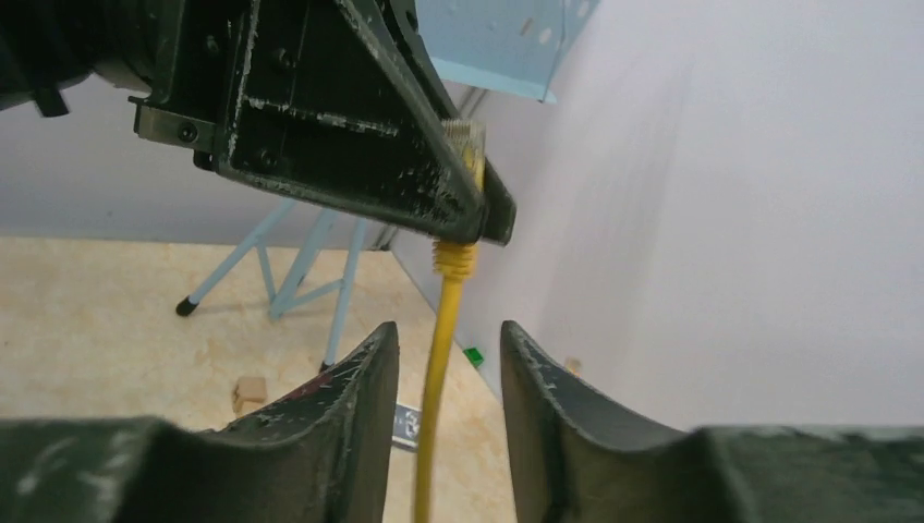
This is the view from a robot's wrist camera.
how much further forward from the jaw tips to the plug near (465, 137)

3 cm

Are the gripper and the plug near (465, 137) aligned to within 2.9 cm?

No

